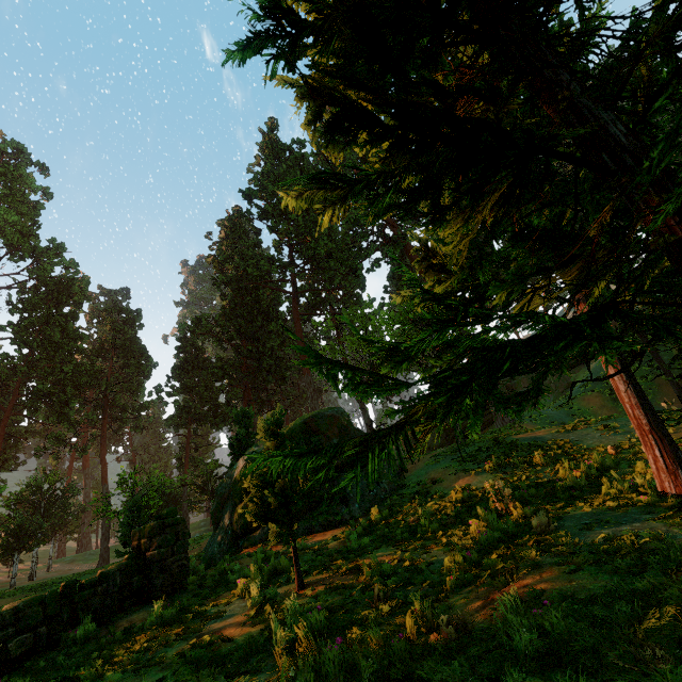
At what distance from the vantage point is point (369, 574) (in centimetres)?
610

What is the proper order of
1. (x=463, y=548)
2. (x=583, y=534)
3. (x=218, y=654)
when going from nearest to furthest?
1. (x=218, y=654)
2. (x=583, y=534)
3. (x=463, y=548)

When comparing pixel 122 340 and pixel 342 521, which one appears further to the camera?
pixel 122 340

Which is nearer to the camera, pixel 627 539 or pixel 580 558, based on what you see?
pixel 580 558

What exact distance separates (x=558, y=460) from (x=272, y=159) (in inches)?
1692

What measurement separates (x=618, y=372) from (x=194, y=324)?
42249 millimetres

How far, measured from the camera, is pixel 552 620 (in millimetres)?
2527

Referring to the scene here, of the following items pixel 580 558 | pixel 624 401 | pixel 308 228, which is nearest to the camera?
pixel 580 558

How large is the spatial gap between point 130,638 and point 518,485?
10.1 meters

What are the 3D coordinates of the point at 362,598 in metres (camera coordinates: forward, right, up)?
(5.40, 0.35, -4.07)

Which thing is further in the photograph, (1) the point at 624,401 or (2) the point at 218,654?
(1) the point at 624,401

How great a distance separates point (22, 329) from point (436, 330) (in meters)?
45.3

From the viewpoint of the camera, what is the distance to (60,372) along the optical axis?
34.0 meters

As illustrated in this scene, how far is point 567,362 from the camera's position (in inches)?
63.1

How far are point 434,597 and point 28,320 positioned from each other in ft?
141

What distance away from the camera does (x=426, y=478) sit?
1409cm

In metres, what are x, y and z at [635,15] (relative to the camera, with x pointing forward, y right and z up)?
(1.70, 1.47, 1.62)

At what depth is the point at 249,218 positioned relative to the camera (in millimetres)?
35125

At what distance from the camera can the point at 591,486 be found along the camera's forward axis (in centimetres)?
842

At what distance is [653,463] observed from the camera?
6746mm

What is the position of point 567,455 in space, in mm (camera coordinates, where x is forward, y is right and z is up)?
(11945, 7932, -4013)

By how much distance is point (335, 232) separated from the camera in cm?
4000

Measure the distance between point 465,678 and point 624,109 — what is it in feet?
12.2
